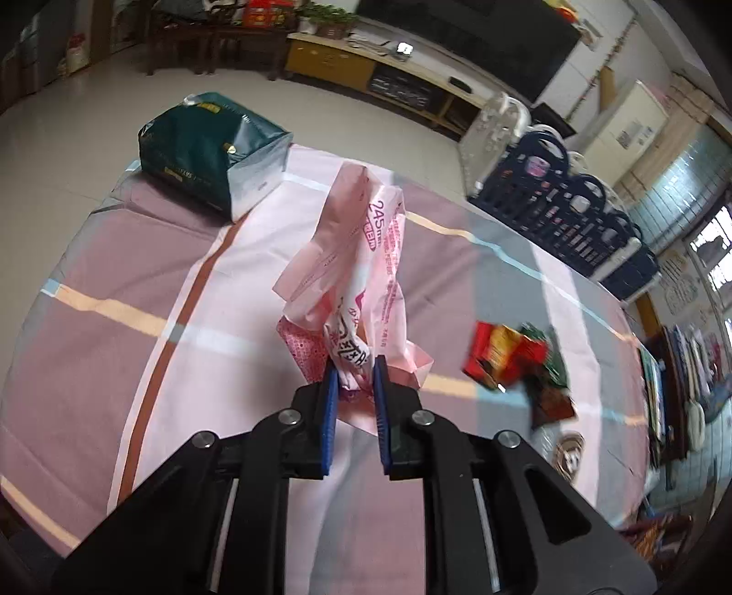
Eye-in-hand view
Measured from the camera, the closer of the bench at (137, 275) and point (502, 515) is point (502, 515).
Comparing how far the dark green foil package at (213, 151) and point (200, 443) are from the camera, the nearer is point (200, 443).
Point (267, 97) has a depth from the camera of 140.6 centimeters.
